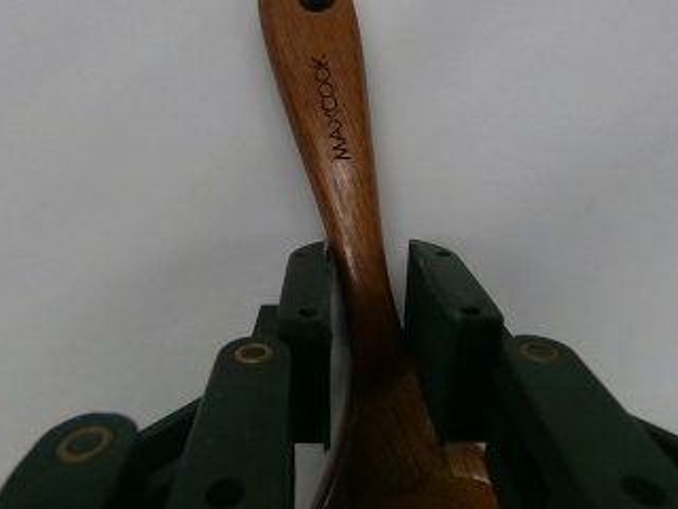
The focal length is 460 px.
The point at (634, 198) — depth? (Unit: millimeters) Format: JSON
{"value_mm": 121}
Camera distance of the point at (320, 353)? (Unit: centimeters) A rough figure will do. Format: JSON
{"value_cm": 7}
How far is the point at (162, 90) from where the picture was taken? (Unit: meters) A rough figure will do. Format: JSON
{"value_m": 0.12}
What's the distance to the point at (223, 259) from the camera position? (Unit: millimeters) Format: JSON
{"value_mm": 116}
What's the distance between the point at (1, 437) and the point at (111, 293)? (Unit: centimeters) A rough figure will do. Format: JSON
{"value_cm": 5}
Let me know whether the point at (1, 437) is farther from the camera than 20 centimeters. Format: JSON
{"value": false}
